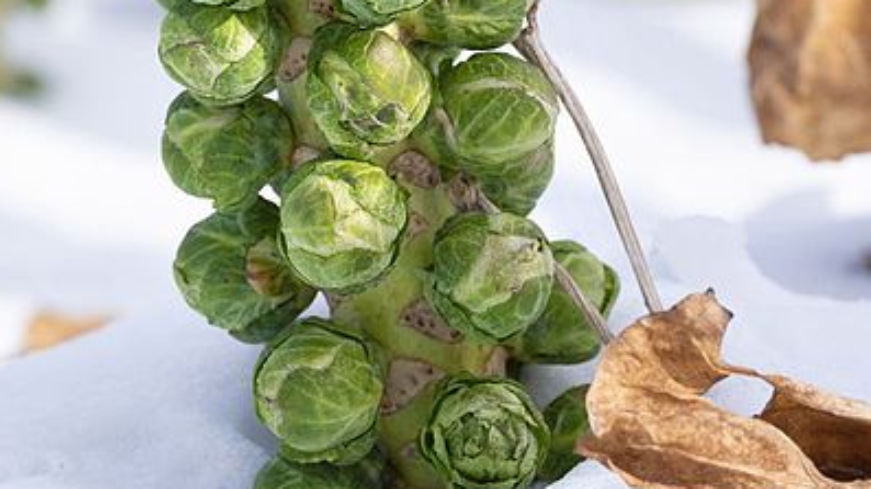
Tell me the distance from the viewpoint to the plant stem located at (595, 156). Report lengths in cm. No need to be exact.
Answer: 68 cm
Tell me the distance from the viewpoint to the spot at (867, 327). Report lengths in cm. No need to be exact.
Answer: 77 cm
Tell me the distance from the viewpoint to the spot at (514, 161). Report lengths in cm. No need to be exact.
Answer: 67 cm
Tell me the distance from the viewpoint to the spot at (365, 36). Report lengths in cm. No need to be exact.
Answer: 66 cm
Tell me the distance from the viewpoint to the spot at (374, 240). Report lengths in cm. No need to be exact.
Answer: 66 cm
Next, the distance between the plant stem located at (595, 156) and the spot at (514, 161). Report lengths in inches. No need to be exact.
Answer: 1 in
